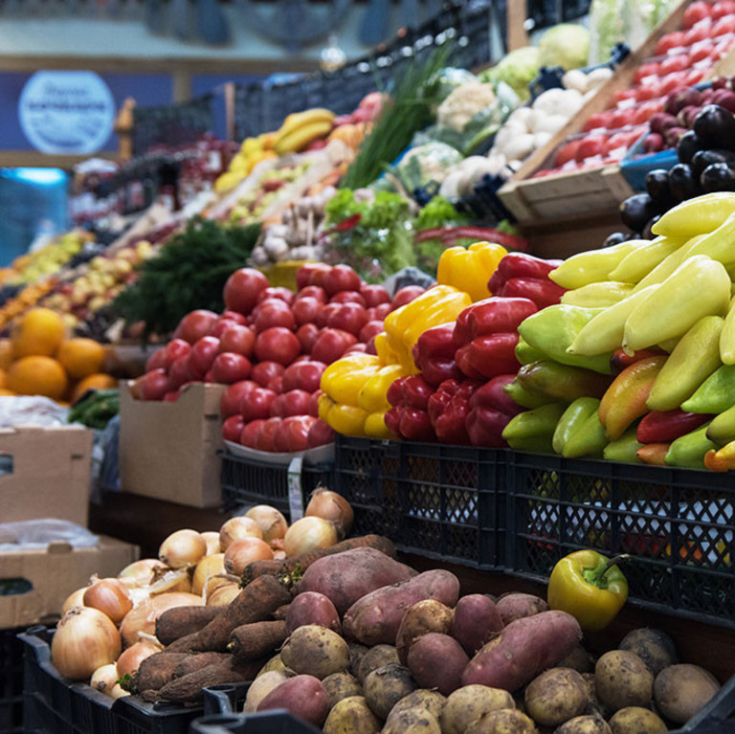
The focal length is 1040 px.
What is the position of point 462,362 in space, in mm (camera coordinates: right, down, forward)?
(186, -9, 2035)

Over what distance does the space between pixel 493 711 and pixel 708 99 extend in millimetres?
2221

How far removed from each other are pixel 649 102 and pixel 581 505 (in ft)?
8.79

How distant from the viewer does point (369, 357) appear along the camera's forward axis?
8.84 feet

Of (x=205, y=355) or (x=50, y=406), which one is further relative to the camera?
(x=50, y=406)

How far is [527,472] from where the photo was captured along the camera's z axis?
188 centimetres

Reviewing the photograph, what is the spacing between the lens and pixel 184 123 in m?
9.68

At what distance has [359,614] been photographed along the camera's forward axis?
179cm

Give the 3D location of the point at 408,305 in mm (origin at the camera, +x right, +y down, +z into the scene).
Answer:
(94, -141, 2400)

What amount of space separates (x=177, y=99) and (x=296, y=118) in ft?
19.3

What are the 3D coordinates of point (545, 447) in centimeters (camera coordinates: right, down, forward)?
(32, 15, 188)

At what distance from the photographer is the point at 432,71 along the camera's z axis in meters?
5.88

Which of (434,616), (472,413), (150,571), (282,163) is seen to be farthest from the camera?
(282,163)

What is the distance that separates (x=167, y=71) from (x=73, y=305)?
6.40 meters

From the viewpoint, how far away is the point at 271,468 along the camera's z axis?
2930 mm

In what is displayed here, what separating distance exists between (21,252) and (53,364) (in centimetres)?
961

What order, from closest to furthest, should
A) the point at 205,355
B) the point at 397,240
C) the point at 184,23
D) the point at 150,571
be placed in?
the point at 150,571 < the point at 205,355 < the point at 397,240 < the point at 184,23

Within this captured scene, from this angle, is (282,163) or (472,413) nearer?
(472,413)

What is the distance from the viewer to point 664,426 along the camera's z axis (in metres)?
1.59

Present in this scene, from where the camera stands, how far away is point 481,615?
1.61 metres

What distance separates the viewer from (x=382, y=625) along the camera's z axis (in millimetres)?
1756

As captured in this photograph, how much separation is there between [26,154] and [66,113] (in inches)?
28.8

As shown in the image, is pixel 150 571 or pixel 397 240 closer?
pixel 150 571
